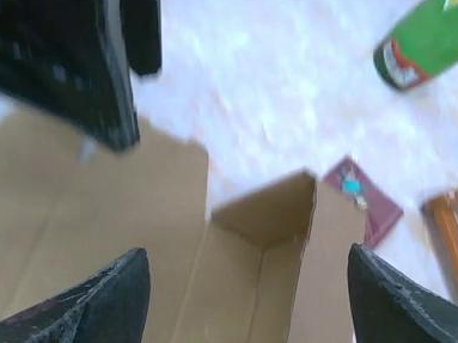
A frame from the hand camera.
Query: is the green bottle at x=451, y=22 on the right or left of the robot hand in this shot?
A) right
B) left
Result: A) right
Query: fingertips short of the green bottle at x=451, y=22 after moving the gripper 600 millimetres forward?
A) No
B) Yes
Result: A) No
